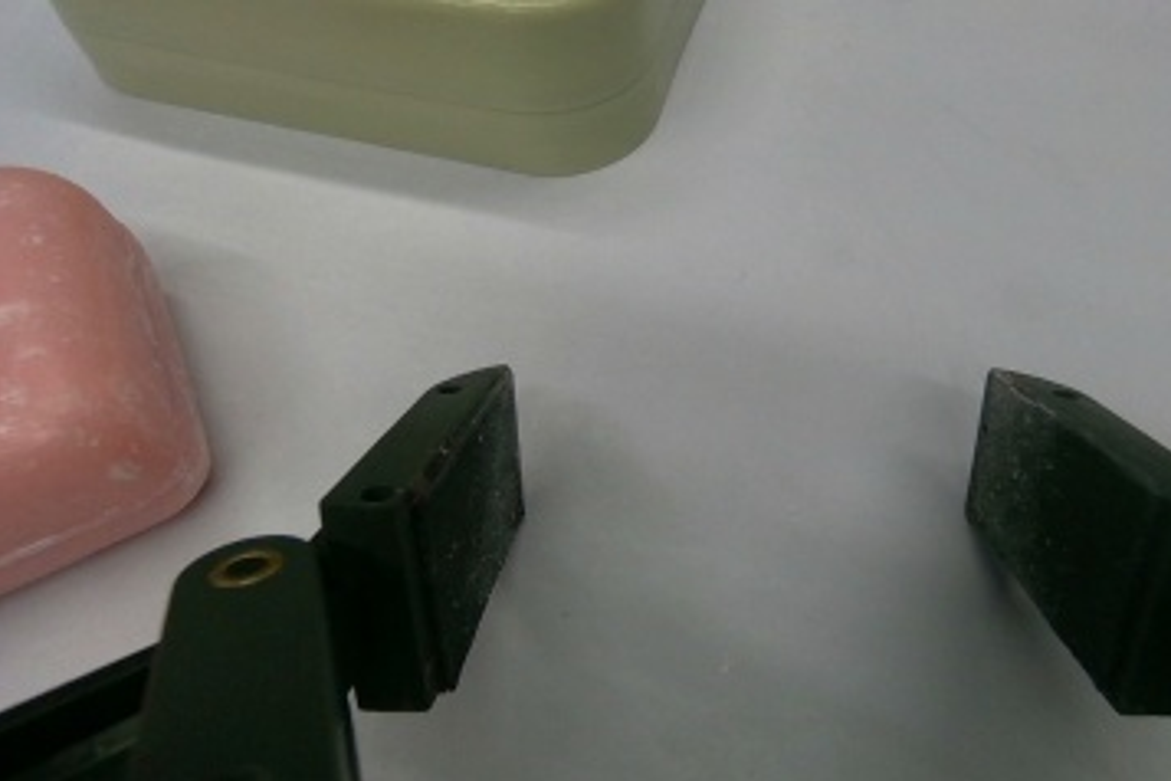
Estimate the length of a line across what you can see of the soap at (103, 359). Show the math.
Real span ≈ 4.9 cm
Opposite edges: (103, 208), (103, 549)
Span in the image = 549 - 208 = 341 px
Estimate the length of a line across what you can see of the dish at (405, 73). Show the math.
Real span ≈ 11.3 cm
Opposite edges: (113, 88), (667, 88)
Span in the image = 667 - 113 = 554 px
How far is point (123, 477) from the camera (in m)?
0.09
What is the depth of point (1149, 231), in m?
0.13
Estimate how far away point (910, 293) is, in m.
0.12
